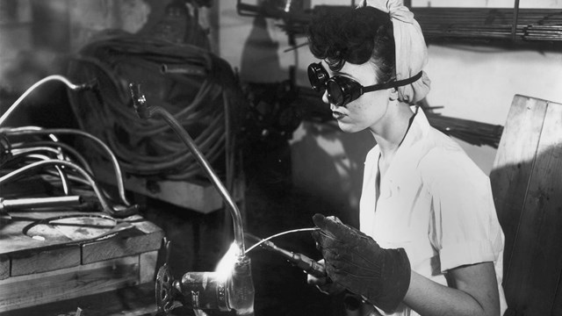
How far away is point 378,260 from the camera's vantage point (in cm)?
122

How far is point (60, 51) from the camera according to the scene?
387 cm

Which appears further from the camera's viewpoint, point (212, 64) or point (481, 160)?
point (212, 64)

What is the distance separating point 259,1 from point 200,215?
1486 millimetres

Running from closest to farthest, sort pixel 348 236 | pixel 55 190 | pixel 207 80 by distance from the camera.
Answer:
1. pixel 348 236
2. pixel 55 190
3. pixel 207 80

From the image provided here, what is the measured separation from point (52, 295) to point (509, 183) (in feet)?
5.07

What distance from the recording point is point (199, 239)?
11.3ft

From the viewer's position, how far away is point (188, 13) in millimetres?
4238

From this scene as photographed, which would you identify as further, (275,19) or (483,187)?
(275,19)

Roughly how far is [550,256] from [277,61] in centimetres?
226

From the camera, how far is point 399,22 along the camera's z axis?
1.30 meters

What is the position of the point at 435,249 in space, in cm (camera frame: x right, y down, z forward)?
(38, 23, 139)

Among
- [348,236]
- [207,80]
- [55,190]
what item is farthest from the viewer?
[207,80]

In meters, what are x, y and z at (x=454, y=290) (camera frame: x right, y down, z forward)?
(0.39, 0.30, 1.28)

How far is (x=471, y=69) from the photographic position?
2.37 m

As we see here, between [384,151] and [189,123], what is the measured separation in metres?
2.01

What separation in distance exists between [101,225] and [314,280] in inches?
28.6

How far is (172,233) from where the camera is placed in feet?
11.4

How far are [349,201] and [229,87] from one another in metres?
1.04

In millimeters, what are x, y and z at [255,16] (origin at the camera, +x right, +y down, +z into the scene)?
(-169, -958, 3793)

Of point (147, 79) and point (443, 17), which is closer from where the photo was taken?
point (443, 17)

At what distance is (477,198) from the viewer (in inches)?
50.6

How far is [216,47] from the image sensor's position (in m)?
4.33
